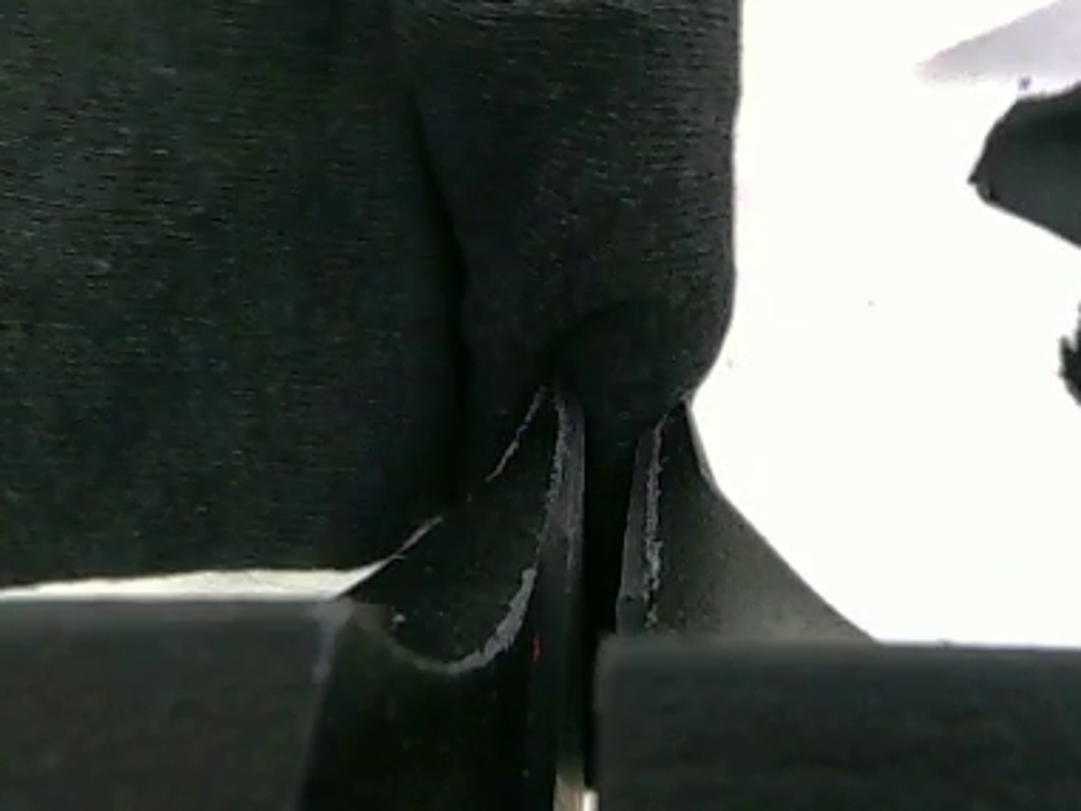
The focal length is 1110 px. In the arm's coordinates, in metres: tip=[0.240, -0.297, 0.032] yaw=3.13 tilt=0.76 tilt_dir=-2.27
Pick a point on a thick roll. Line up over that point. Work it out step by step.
Thick roll: at (577, 134)
Going straight down, the gripper lands at: (571, 370)
Error right in the image ~ -0.007 m
Error up in the image ~ 0.039 m
Image right, in the arm's axes = (cos(yaw), sin(yaw)) = (cos(3.13), sin(3.13)) = (-1.000, 0.012)
Image up, in the arm's axes = (-sin(yaw), cos(yaw)) = (-0.012, -1.000)
Move = error right * image right + error up * image up = -0.007 * (-1.000, 0.012) + 0.039 * (-0.012, -1.000) = (0.007, -0.039) m
New position = tip + move = (0.240, -0.297) + (0.007, -0.039) = (0.247, -0.336) m
Distance to move = sqrt(0.007**2 + (-0.039)**2) = 0.040 m
Already lined up (within 0.02 m)? 0.040 >= 0.02, so no
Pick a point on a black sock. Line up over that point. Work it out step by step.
Black sock: at (80, 163)
Going straight down, the gripper lands at: (571, 370)
Error right in the image ~ -0.059 m
Error up in the image ~ 0.036 m
Image right, in the arm's axes = (cos(yaw), sin(yaw)) = (cos(3.13), sin(3.13)) = (-1.000, 0.012)
Image up, in the arm's axes = (-sin(yaw), cos(yaw)) = (-0.012, -1.000)
Move = error right * image right + error up * image up = -0.059 * (-1.000, 0.012) + 0.036 * (-0.012, -1.000) = (0.059, -0.037) m
New position = tip + move = (0.240, -0.297) + (0.059, -0.037) = (0.299, -0.334) m
Distance to move = sqrt(0.059**2 + (-0.037)**2) = 0.070 m
Already lined up (within 0.02 m)? 0.070 >= 0.02, so no
